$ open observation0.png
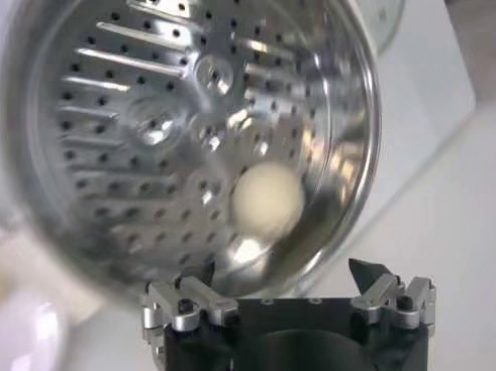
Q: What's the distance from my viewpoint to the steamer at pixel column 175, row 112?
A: 12.0in
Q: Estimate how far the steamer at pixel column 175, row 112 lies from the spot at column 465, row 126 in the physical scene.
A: 26.1in
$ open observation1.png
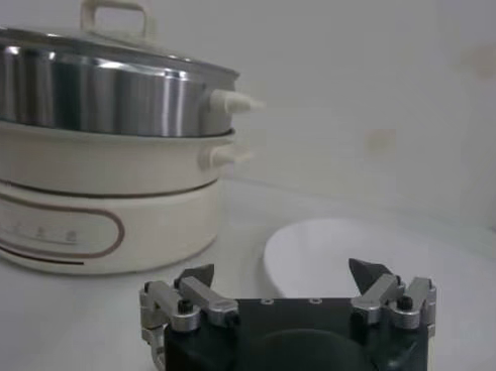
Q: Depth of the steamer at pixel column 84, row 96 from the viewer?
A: 11.3in
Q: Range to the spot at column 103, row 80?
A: 11.3in
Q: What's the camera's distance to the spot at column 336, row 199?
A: 28.4in
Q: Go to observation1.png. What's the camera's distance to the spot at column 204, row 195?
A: 15.4in
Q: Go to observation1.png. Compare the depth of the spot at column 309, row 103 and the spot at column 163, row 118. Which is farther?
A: the spot at column 309, row 103
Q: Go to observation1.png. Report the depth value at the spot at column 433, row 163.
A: 25.9in
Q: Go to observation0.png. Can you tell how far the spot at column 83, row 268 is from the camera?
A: 9.5in
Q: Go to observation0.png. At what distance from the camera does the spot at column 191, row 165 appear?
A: 12.4in
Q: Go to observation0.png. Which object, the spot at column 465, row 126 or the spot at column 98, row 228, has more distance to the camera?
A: the spot at column 465, row 126
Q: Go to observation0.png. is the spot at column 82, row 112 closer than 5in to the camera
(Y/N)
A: N
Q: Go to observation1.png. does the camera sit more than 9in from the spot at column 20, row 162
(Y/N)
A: Y
